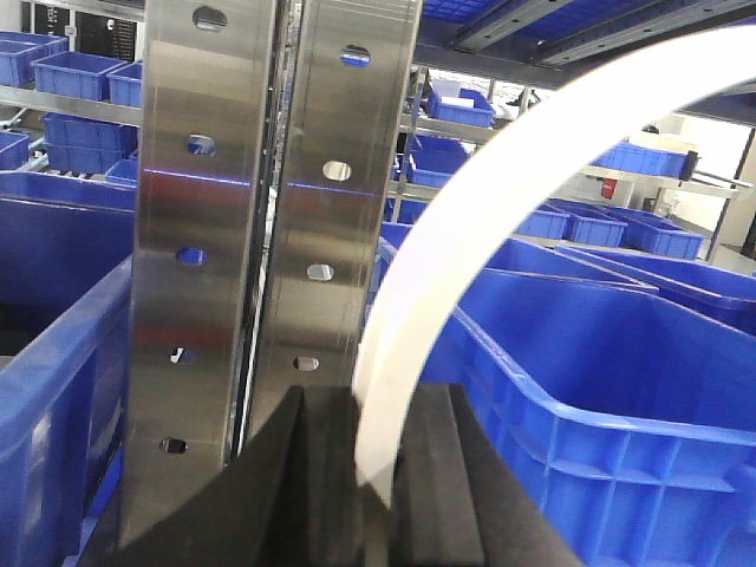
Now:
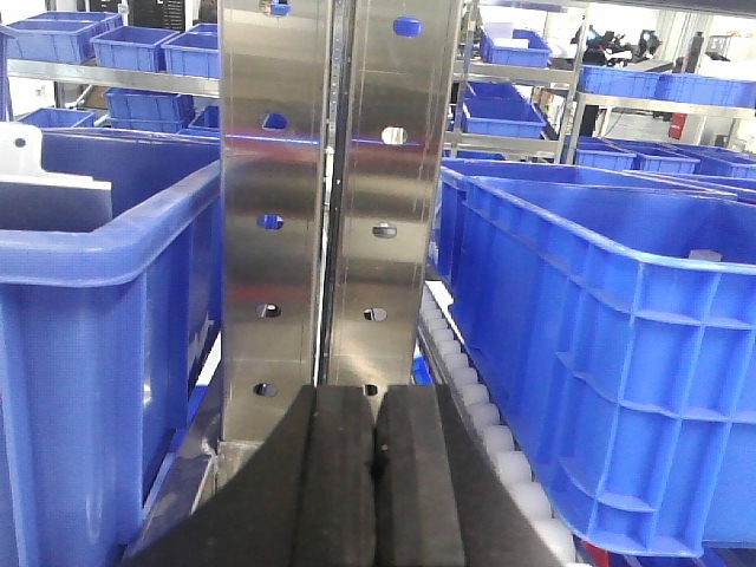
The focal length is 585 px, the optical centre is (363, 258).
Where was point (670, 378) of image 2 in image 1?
[582, 529]
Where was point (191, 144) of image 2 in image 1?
[118, 212]
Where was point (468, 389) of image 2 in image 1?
hidden
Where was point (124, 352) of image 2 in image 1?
[2, 514]
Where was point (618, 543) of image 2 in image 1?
out of view
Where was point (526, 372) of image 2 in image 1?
hidden
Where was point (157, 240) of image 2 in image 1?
[47, 396]
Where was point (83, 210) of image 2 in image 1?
out of view
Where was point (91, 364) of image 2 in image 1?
out of view
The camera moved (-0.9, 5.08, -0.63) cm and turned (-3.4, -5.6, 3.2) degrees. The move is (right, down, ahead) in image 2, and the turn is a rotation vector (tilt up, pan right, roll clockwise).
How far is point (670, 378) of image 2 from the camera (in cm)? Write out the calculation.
Same point in image 1: (582, 529)
Lens distortion: small
Without the rotation = (582, 529) rotated by (3.4, 5.6, -3.2) degrees = (658, 484)
Disparity in y = 484 - 378 = 106 px
Pixels from centre = 484 - 258 = 226 px
Depth = (focal length * move down - pixels from centre * move ahead) / disparity = (585 * 5.08 - 226 * (-0.63)) / 106 = (2971.8 - (-142.38)) / 106 = 3114.18 / 106 = 29.4 cm
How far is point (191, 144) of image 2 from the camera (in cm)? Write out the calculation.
Same point in image 1: (118, 212)
Lens distortion: small
Without the rotation = (118, 212) rotated by (3.4, 5.6, -3.2) degrees = (179, 191)
Disparity in y = 191 - 144 = 47 px
Pixels from centre = 191 - 258 = -67 px
Depth = (focal length * move down - pixels from centre * move ahead) / disparity = (585 * 5.08 - (-67) * (-0.63)) / 47 = (2971.8 - 42.21) / 47 = 2929.59 / 47 = 62.3 cm
